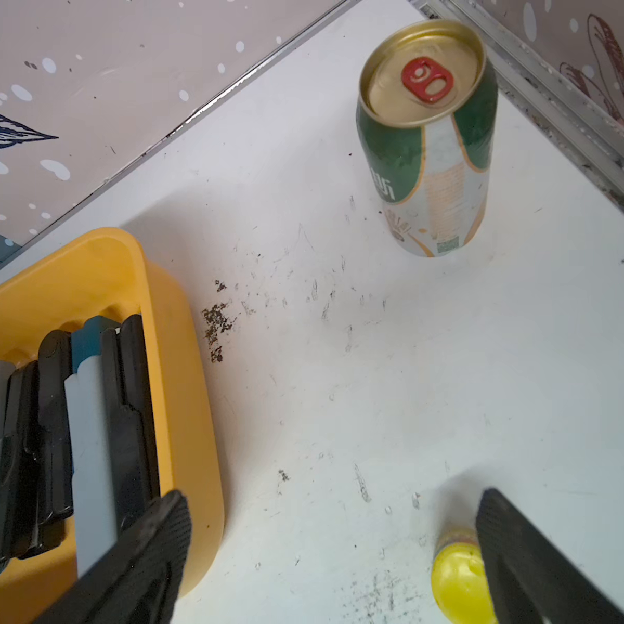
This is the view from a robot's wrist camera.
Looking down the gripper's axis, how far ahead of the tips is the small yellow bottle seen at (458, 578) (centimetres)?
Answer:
3
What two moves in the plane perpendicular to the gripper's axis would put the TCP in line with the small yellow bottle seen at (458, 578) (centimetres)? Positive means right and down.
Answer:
[6, 9]
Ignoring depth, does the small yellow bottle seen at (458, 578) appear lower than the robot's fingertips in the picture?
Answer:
Yes.
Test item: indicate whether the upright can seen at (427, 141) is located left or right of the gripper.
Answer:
right
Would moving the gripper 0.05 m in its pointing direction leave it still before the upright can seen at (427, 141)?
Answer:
Yes.
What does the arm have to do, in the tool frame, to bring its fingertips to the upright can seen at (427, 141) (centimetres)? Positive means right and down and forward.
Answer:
[4, -8, 10]
